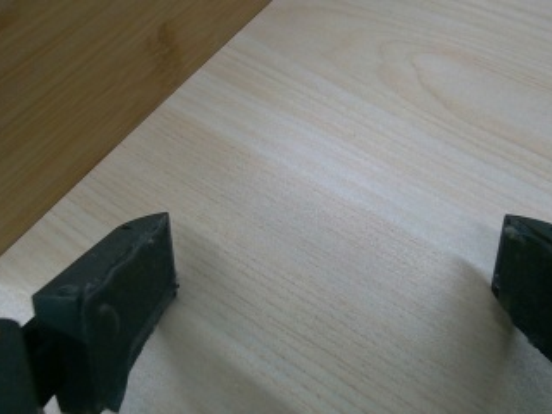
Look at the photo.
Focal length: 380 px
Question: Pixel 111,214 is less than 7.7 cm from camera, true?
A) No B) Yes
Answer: A

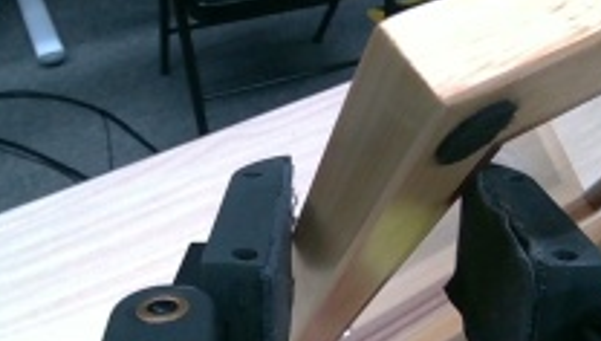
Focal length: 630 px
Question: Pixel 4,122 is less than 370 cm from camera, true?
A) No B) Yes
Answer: B

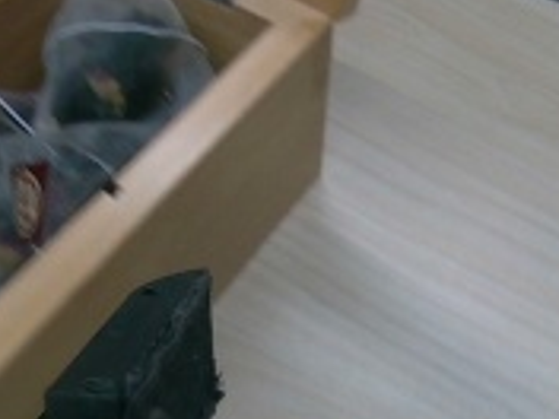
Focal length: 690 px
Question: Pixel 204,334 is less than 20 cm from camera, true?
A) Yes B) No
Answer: A

